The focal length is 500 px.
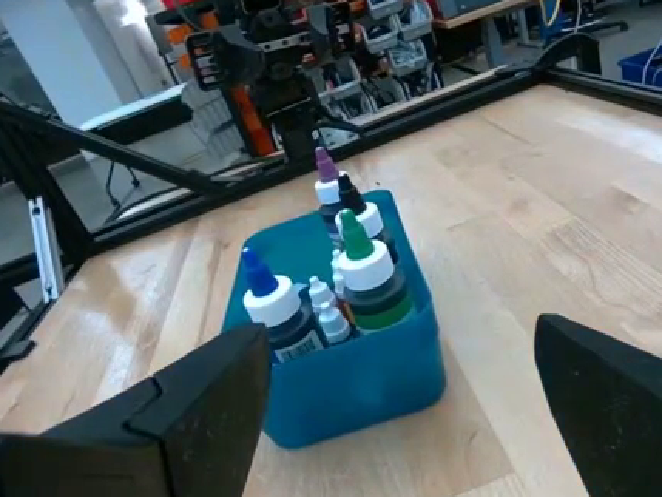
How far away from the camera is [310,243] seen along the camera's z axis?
1.357ft

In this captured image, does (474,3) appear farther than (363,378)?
Yes

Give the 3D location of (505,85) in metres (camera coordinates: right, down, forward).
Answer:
(0.271, -0.252, 0.757)

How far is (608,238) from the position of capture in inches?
14.17

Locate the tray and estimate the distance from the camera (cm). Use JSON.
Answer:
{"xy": [371, 377], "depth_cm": 27.1}

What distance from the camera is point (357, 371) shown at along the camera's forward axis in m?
0.269

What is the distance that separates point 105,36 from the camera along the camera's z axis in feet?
13.846

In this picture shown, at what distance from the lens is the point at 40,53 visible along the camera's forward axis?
4197 mm

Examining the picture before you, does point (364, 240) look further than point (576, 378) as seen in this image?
Yes

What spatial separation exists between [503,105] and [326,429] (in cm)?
58.5

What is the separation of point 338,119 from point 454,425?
0.605 metres

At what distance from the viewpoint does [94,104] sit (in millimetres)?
4394

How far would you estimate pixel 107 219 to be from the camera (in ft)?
2.950

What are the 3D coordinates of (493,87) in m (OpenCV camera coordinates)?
(0.253, -0.251, 0.762)

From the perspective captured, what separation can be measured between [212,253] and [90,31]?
4.380 metres

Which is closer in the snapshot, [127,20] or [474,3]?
[474,3]

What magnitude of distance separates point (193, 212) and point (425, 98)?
0.427 meters

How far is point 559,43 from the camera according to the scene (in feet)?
2.406
